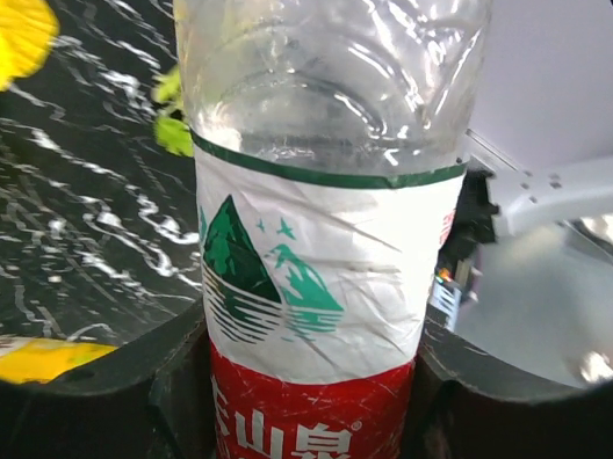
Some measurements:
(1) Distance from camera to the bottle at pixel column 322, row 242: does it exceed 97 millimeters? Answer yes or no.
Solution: No
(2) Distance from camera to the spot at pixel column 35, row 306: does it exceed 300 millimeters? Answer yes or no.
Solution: Yes
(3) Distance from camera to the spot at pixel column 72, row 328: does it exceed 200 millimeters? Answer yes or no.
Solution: Yes
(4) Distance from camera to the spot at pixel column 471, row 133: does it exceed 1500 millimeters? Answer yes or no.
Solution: No
